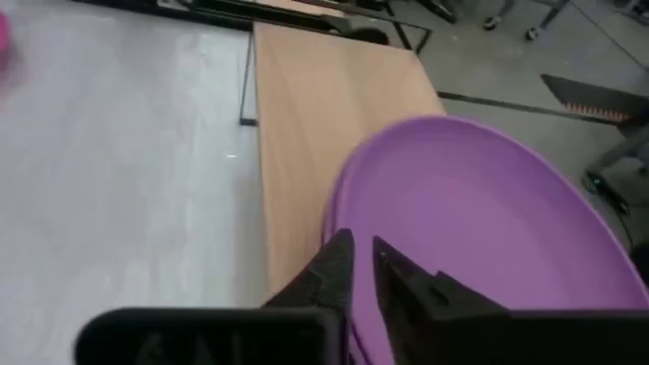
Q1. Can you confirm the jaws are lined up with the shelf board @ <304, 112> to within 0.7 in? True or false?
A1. False.

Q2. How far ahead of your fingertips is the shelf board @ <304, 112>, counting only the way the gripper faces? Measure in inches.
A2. The gripper's remaining advance to be level with the shelf board @ <304, 112> is 7.4 in.

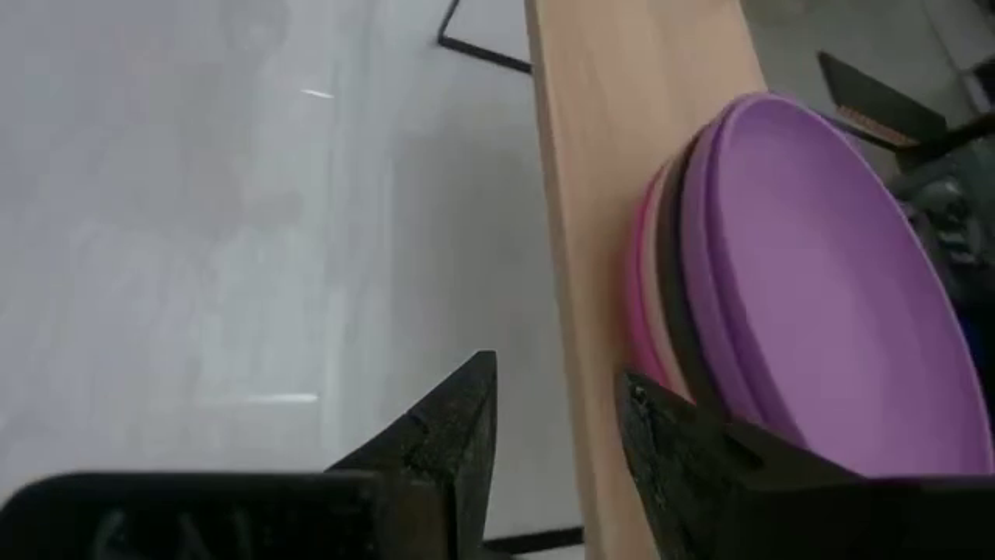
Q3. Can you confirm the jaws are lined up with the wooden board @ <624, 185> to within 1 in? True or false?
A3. False.

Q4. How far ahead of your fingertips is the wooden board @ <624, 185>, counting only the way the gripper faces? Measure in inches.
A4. The gripper's remaining advance to be level with the wooden board @ <624, 185> is 6.4 in.

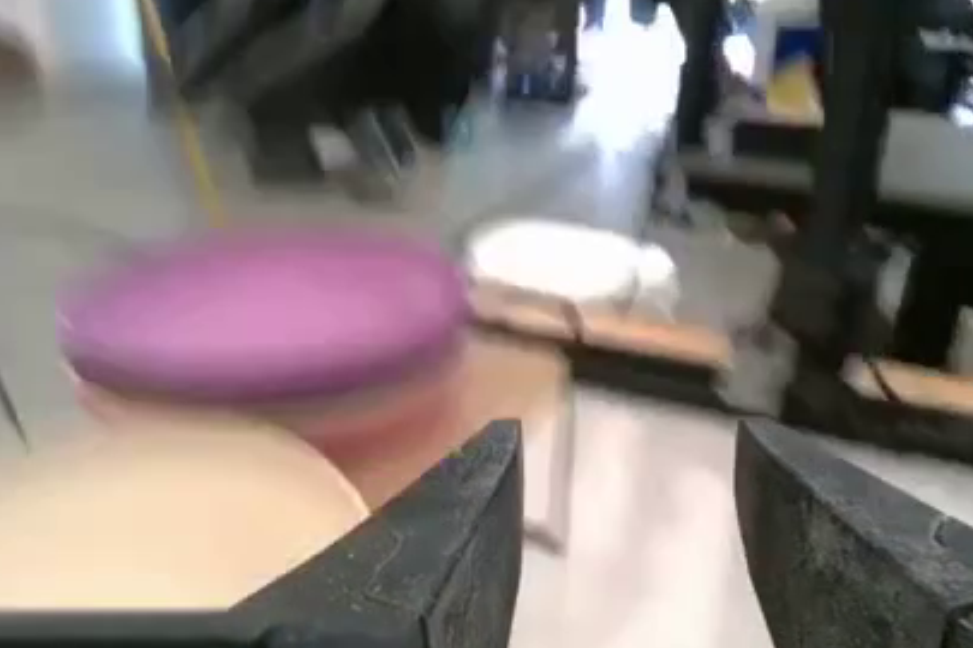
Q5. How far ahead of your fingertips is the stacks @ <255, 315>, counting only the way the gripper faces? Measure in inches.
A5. The gripper's remaining advance to be level with the stacks @ <255, 315> is 10.6 in.

